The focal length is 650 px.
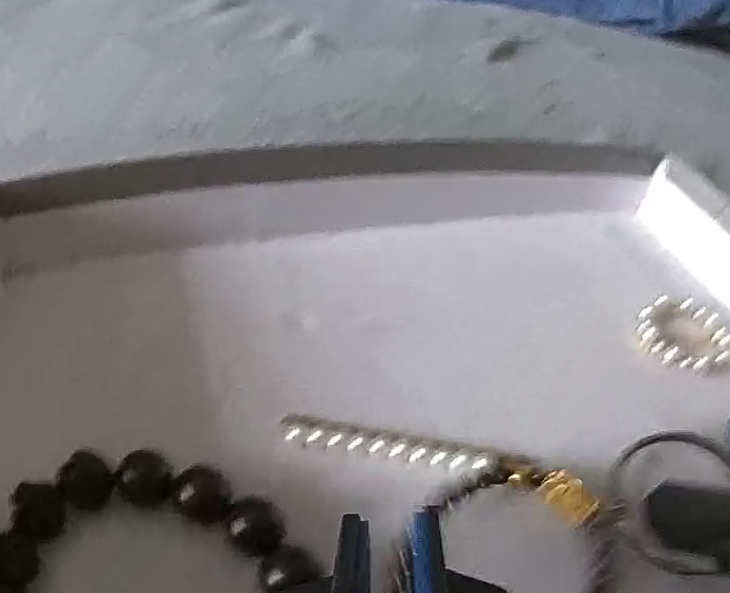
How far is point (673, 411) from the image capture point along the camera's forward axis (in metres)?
0.200

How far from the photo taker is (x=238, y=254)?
0.753 ft

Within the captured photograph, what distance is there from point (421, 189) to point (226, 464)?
0.443 ft

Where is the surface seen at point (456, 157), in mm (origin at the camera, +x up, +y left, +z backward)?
(55, -35, -249)

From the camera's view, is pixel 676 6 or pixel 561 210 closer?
pixel 561 210

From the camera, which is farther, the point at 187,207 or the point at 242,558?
the point at 187,207

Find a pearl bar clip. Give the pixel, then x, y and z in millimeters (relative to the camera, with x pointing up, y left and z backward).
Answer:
[387, 448], at (-41, -6, -174)

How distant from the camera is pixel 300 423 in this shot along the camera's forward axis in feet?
0.578

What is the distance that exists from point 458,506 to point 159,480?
0.249ft

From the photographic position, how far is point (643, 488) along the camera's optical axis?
0.173 m

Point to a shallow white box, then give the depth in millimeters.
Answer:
(186,310), 205 millimeters

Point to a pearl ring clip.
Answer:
(689, 337)

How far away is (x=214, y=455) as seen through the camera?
16.4cm

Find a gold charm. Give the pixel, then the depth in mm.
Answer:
(567, 496), 163 mm

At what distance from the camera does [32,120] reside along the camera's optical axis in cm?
30.3

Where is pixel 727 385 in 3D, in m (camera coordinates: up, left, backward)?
(-0.030, -0.134, -0.213)

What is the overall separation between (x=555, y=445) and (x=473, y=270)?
82mm

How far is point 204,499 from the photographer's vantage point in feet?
0.465

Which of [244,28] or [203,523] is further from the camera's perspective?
[244,28]

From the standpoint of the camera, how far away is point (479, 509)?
161 mm

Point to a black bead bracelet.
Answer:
(49, 511)

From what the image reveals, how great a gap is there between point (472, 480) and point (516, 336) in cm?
6.7
